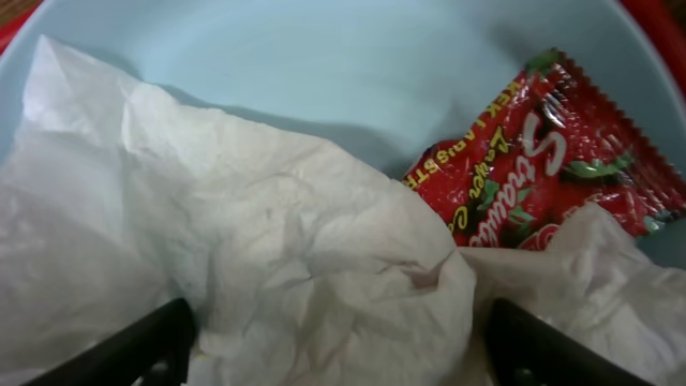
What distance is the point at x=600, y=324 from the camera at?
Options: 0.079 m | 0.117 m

0.079 m

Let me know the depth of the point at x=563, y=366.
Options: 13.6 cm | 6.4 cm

6.4 cm

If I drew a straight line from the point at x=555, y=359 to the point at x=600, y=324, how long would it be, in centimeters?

2.3 cm

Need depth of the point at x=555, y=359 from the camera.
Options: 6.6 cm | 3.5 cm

6.6 cm

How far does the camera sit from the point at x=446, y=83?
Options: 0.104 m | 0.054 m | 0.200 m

0.104 m

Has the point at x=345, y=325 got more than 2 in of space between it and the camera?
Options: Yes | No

Yes

